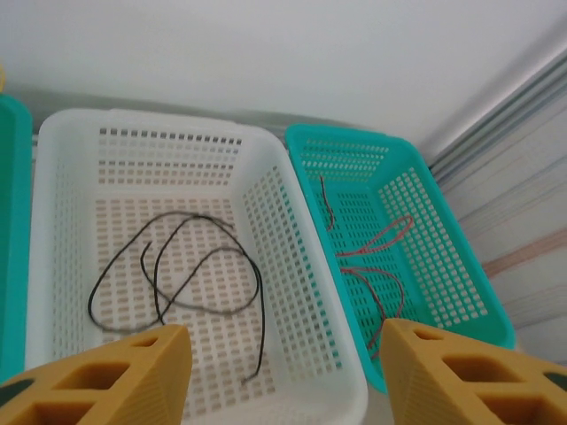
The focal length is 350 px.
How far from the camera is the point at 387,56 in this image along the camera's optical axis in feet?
1.759

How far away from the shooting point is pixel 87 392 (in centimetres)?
6.0

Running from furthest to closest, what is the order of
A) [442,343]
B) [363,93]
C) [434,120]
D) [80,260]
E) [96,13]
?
[434,120], [363,93], [96,13], [80,260], [442,343]

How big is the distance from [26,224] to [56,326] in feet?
0.275

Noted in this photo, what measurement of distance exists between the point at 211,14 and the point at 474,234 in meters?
0.670

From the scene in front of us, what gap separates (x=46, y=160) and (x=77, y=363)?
0.297m

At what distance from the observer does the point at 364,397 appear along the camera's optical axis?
12.41 inches

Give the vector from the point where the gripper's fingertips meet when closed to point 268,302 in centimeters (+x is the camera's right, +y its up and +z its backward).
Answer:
(-1.4, -7.9, -33.0)

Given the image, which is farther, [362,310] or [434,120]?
[434,120]

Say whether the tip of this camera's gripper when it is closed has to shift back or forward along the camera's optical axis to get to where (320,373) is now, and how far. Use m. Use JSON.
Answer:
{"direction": "forward", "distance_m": 0.261}

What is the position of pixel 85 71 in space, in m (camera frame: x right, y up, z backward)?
(-0.247, 0.176, -0.433)

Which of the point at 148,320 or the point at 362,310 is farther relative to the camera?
the point at 362,310

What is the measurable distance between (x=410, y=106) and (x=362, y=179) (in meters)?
0.189

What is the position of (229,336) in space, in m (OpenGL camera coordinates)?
(-0.058, -0.144, -0.391)

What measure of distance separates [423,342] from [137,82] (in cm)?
49.6

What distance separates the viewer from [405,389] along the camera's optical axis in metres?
0.076

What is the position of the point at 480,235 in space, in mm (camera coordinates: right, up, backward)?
(430, -55, -734)

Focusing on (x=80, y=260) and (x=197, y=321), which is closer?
(x=80, y=260)

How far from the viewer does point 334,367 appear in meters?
0.341

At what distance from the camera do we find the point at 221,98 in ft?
1.740

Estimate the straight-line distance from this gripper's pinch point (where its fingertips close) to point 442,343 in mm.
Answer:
40

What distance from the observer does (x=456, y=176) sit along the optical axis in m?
0.776

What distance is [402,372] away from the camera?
0.254 feet

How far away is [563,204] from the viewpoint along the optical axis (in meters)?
0.608

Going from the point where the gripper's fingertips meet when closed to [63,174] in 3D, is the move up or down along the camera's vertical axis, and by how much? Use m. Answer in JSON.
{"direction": "up", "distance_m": 0.069}

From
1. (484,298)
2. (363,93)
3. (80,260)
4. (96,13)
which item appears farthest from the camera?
(363,93)

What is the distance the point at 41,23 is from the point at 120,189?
7.66 inches
